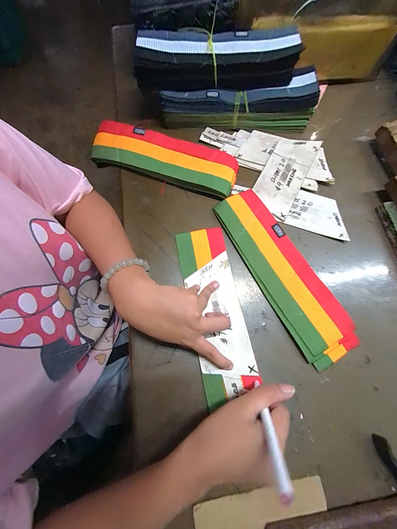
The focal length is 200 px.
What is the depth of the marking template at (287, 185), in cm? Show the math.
Endpoints: (316, 140), (276, 219)
True size: about 16.2 cm
Apparent size = sqrt((316 - 276)^2 + (219 - 140)^2) = 89 px
Depth = focal length * true size / apparent size = 200 * 16.2 / 89 = 36.4 cm
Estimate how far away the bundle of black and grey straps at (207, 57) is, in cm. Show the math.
Endpoints: (134, 61), (299, 56)
True size: about 28.5 cm
Apparent size = sqrt((299 - 134)^2 + (61 - 56)^2) = 165 px
Depth = focal length * true size / apparent size = 200 * 28.5 / 165 = 34.5 cm
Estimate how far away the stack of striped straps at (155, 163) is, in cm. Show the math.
Endpoints: (93, 140), (236, 177)
True size: about 27.0 cm
Apparent size = sqrt((236 - 93)^2 + (177 - 140)^2) = 148 px
Depth = focal length * true size / apparent size = 200 * 27.0 / 148 = 36.5 cm
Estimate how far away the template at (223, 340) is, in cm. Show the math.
Endpoints: (202, 266), (236, 396)
True size: about 19.8 cm
Apparent size = sqrt((236 - 202)^2 + (396 - 266)^2) = 134 px
Depth = focal length * true size / apparent size = 200 * 19.8 / 134 = 29.6 cm
